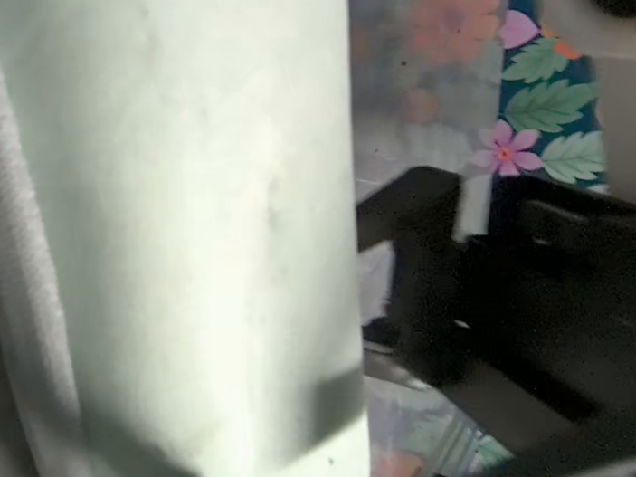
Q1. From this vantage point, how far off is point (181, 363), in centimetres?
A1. approximately 8.8 centimetres

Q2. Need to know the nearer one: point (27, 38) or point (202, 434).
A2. point (27, 38)

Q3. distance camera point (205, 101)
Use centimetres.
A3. approximately 8.1 centimetres

